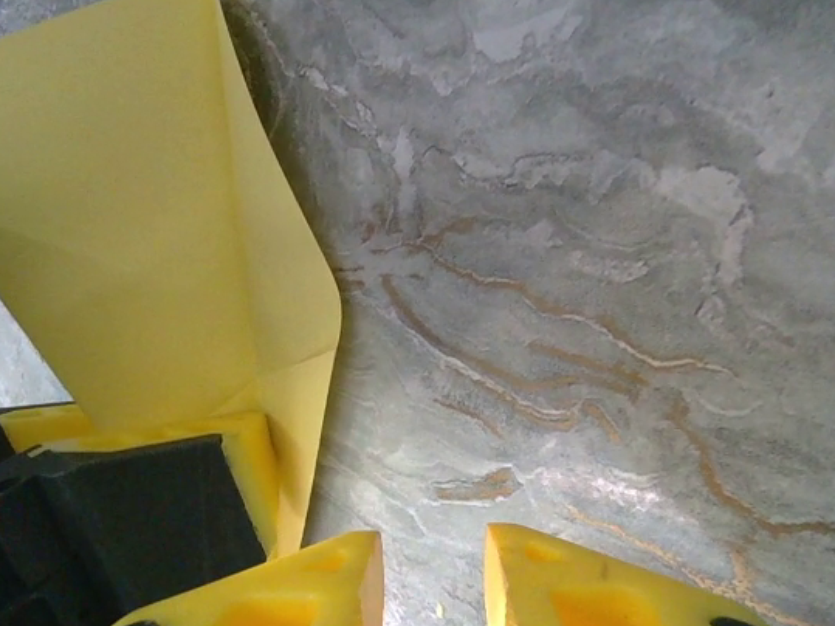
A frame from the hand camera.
**Question:** How far to the left or right of where the gripper is pointing is the wing seen at (115, 219)?
**Answer:** Left by 3.2 inches

**Question:** up or down in the picture so the gripper points at the wing seen at (115, 219)
**Answer:** Up

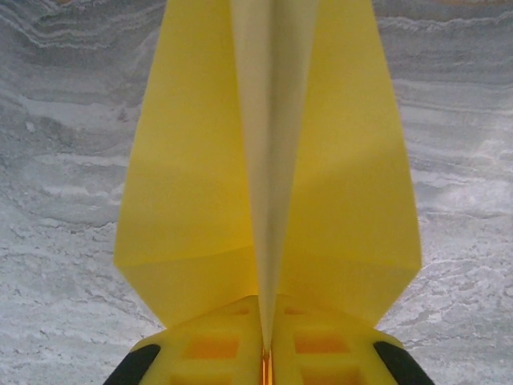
**Question:** up or down in the picture so the gripper points at the paper plane seen at (268, 160)
**Answer:** Up

